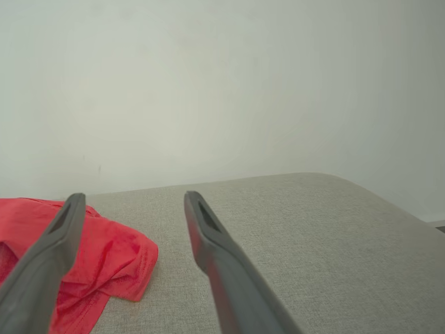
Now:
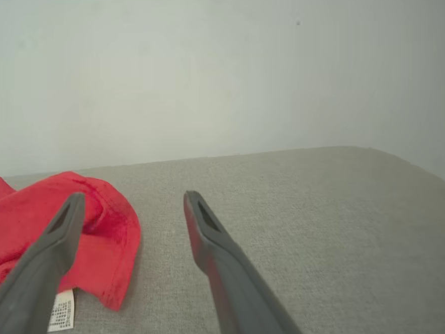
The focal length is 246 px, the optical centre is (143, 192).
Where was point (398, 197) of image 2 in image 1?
[348, 221]
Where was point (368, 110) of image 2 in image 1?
[323, 139]
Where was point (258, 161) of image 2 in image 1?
[224, 189]
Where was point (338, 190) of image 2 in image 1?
[294, 216]
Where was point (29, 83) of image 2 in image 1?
[7, 117]
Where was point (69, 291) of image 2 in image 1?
hidden
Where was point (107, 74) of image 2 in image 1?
[83, 109]
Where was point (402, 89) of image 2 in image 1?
[352, 120]
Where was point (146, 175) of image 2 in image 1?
[119, 205]
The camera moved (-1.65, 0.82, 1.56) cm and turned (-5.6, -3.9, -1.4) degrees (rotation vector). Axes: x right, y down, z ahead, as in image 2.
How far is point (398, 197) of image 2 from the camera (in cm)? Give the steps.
In image 1: (348, 221)
Lens distortion: too large to triangulate
Depth ≈ 26.9 cm
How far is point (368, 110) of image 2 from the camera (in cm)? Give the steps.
In image 1: (323, 139)
Lens distortion: too large to triangulate
Depth ≈ 50.6 cm
